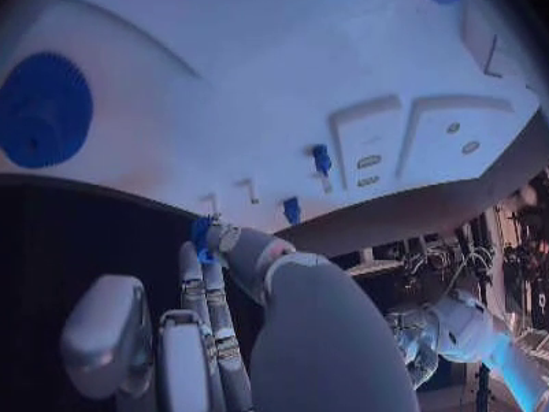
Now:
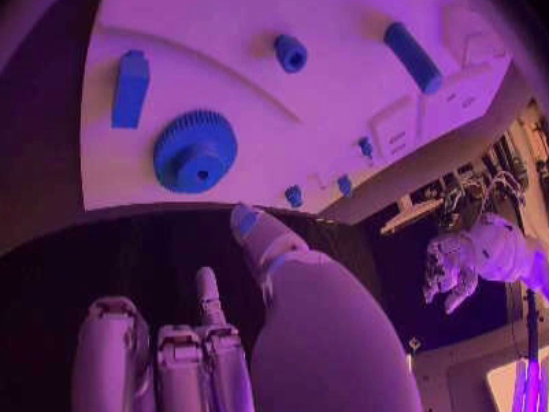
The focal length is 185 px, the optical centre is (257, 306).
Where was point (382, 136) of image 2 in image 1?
[348, 151]
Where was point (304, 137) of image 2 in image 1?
[215, 111]
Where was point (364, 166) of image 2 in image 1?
[318, 191]
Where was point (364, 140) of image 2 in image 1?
[321, 149]
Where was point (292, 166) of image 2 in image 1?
[204, 159]
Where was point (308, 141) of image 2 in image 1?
[224, 121]
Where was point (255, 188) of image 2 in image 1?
[153, 180]
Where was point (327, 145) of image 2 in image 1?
[260, 139]
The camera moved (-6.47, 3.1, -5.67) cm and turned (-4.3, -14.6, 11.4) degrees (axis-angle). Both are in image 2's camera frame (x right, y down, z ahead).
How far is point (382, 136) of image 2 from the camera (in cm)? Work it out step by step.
Match in image 1: (348, 151)
Lens distortion: too large to triangulate
Estimated depth ~ 14.8 cm
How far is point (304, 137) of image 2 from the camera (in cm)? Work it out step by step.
Match in image 1: (215, 111)
Lens distortion: too large to triangulate
Estimated depth ~ 14.0 cm
